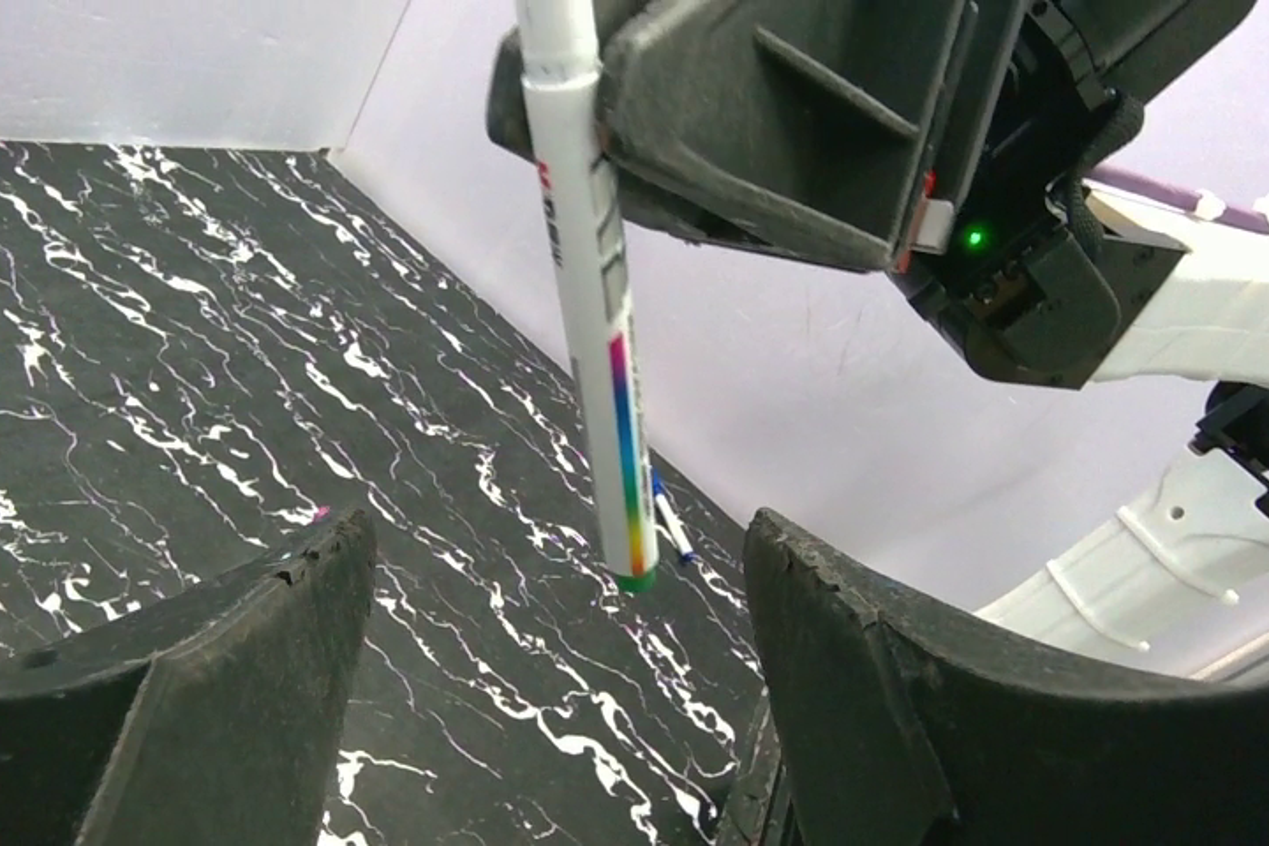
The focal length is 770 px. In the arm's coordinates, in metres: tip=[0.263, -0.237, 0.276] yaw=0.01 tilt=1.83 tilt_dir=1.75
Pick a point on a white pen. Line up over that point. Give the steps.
White pen: at (559, 39)
Spot straight below the gripper: (557, 520)
Gap right in the picture ≈ -0.045 m
Gap up in the picture ≈ -0.021 m, after correcting for the viewing angle (in raw pixels, the point is above the landing spot)
Picture right, in the arm's axes = (cos(yaw), sin(yaw)) = (cos(0.01), sin(0.01)) = (1.000, 0.010)
Picture up, in the arm's axes = (-sin(yaw), cos(yaw)) = (-0.010, 1.000)
Move = gap right × picture right + gap up × picture up = -0.045 × (1.000, 0.010) + (-0.021) × (-0.010, 1.000) = (-0.045, -0.021) m
Goal = tip + move = (0.263, -0.237) + (-0.045, -0.021) = (0.218, -0.258) m
Length of the move = √((-0.045)² + (-0.021)²) = 0.050 m
Lined up before the move (within 0.02 m)? 0.050 ≥ 0.02, so no
